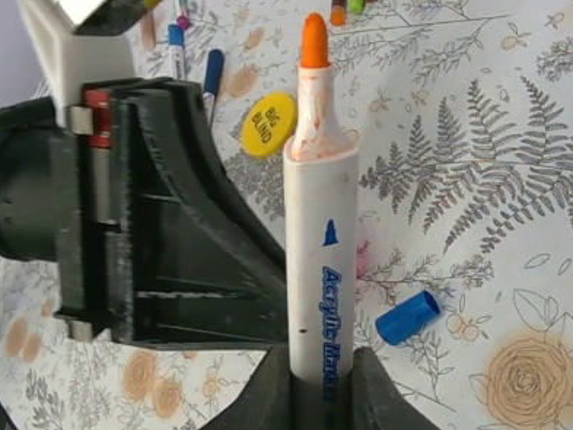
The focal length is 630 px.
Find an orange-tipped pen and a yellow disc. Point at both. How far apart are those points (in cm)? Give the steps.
Orange-tipped pen: pixel (317, 38), depth ≈ 9.2 cm
Yellow disc: pixel (270, 123), depth ≈ 44.8 cm
Difference in the image plane ≈ 8.6 cm
Depth difference = 44.8 − 9.2 = 35.6 cm
Total distance = √(difference in the image plane² + depth difference²) = √(8.6² + 35.6²) = 36.6 cm
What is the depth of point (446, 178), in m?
0.344
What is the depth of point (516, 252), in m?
0.304
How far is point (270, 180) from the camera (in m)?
0.437
